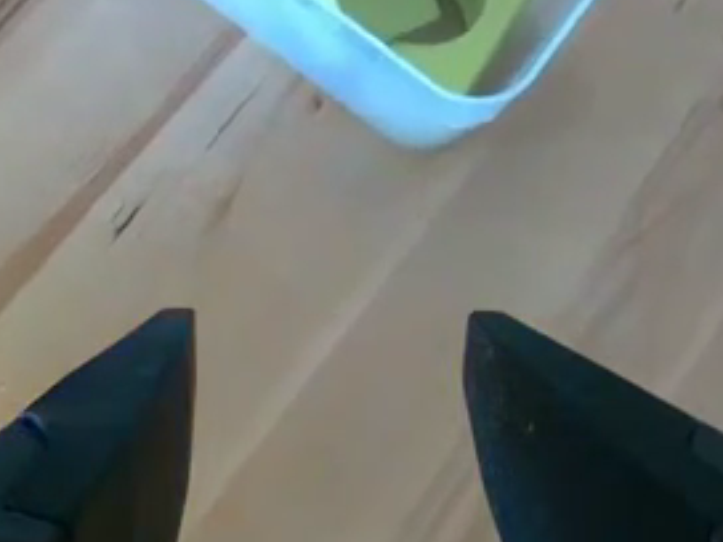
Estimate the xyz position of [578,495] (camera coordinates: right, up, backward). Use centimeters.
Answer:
(2.0, -2.0, -8.3)

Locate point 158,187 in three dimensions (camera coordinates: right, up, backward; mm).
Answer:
(-66, 27, -273)

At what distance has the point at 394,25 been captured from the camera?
0.838 feet

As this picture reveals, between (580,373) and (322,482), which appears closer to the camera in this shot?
(580,373)

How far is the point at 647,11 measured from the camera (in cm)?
30.5

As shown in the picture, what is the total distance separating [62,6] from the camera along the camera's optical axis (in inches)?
11.10

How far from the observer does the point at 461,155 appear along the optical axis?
0.288m

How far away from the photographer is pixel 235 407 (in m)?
0.263

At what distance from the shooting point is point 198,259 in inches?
10.65

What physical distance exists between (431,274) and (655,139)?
0.295 ft

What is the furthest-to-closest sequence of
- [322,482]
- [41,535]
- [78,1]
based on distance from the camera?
1. [78,1]
2. [322,482]
3. [41,535]

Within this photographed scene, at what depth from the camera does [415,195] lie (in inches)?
11.14

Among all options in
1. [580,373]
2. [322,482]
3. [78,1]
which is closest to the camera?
[580,373]

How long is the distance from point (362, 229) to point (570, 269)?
67mm

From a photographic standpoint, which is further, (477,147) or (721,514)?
(477,147)

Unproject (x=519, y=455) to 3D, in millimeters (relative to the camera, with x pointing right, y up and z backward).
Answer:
(16, -19, -95)

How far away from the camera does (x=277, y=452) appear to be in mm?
262

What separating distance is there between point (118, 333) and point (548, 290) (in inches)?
5.35

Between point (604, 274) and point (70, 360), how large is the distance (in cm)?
17.0

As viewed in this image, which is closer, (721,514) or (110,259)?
(721,514)

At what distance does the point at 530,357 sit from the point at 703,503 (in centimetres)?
2.9

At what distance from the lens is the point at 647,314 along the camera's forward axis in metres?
0.284
